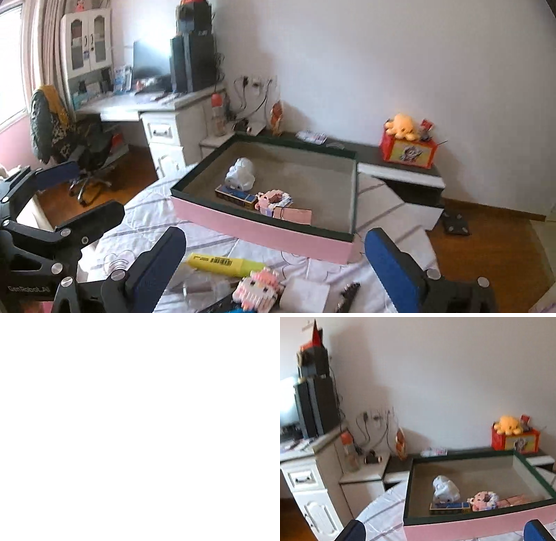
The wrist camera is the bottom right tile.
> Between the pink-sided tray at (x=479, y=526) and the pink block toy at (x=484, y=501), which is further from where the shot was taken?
pink block toy
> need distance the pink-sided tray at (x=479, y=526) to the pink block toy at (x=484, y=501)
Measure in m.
0.07
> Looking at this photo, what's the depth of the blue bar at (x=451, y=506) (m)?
0.34
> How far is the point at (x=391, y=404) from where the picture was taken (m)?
1.37
